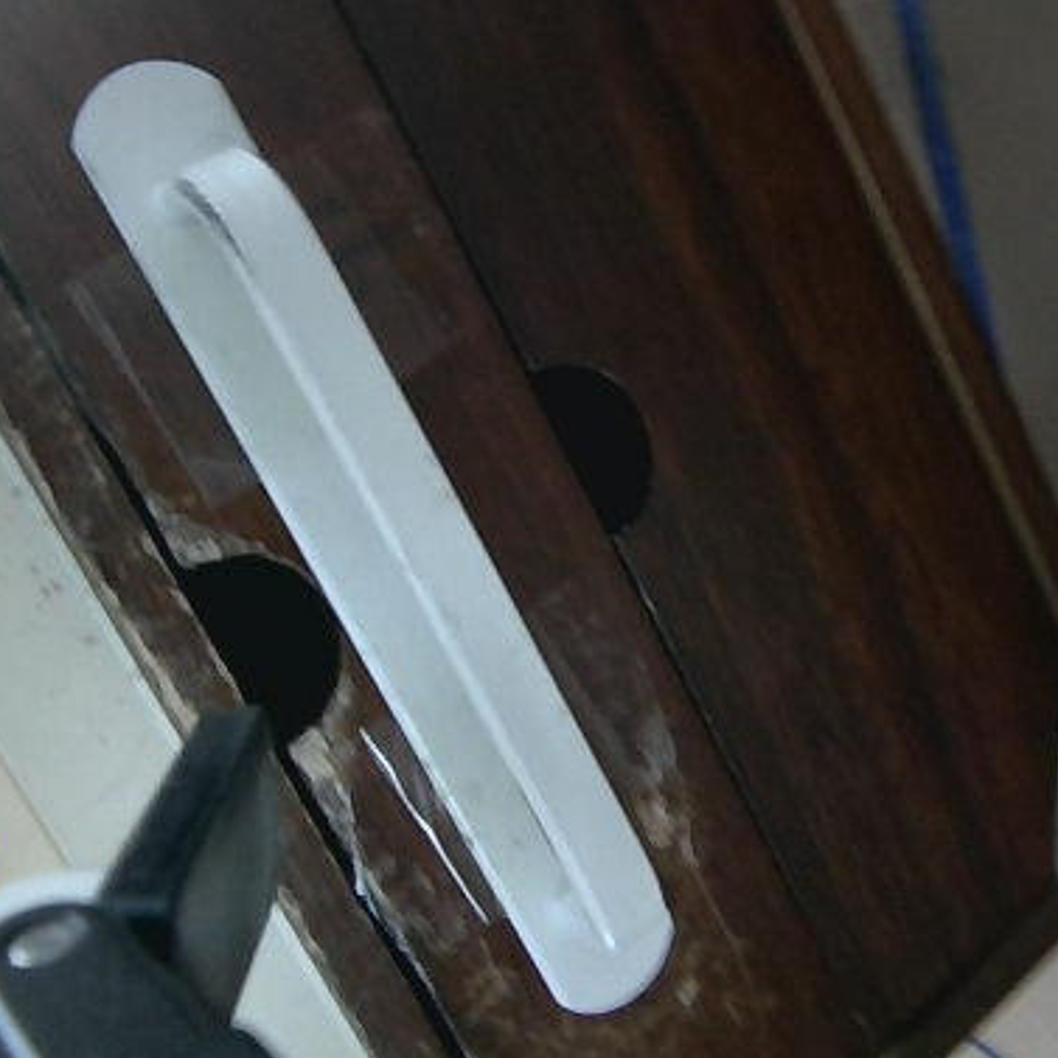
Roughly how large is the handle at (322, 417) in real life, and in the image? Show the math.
Physical span ≈ 20.9 cm
Opposite edges: (125, 67), (644, 986)
Apparent span = sqrt((644 - 125)^2 + (986 - 67)^2) = 1055 px
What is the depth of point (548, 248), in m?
0.276
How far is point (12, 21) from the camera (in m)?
0.230
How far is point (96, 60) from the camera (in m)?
0.236
